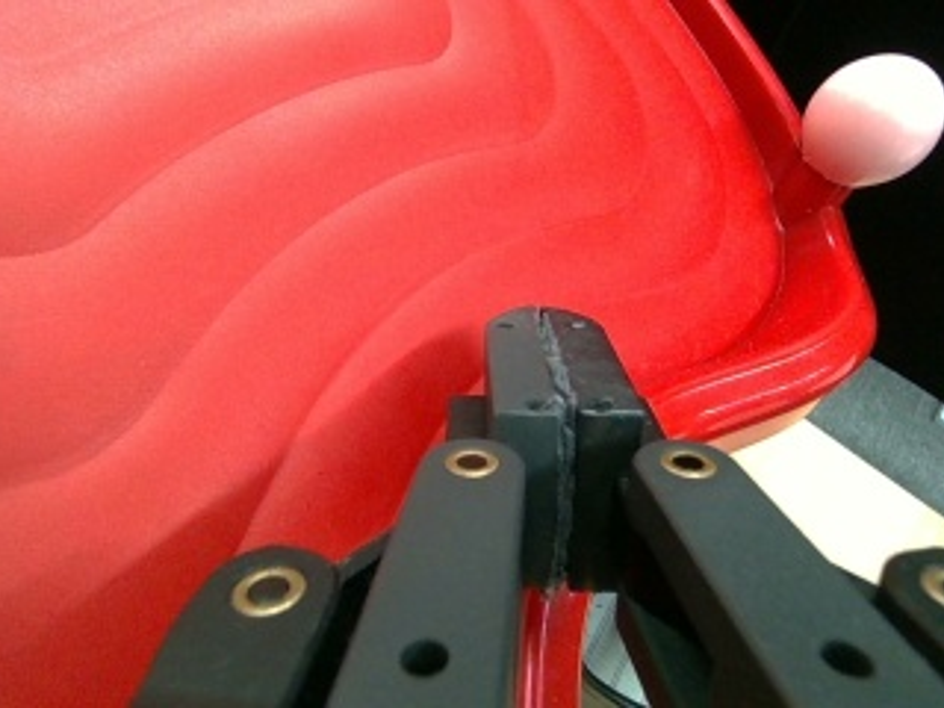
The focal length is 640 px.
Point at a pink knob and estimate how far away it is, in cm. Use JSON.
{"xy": [874, 119], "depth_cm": 15.2}
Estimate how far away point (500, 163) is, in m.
0.13
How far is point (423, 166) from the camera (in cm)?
12.0
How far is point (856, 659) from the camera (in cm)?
4.8
